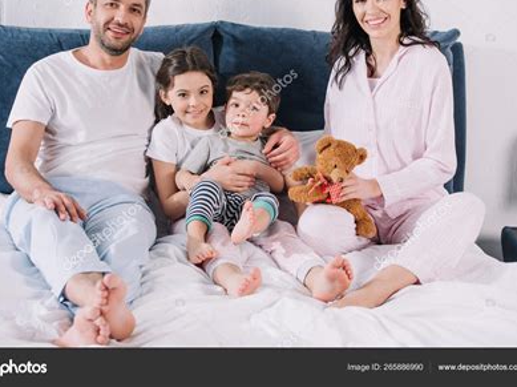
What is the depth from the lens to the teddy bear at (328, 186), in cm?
179.8
